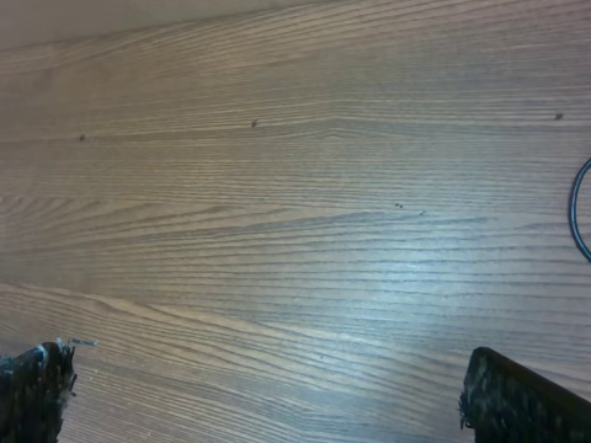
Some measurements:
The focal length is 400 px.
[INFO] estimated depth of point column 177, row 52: 524 millimetres
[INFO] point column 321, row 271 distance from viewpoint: 401 millimetres
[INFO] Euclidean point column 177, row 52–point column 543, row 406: 559 millimetres
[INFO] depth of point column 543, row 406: 71 millimetres
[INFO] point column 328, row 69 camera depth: 450 millimetres
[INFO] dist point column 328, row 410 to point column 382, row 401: 50 millimetres
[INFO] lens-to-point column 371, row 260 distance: 389 millimetres
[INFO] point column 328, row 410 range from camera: 370 millimetres
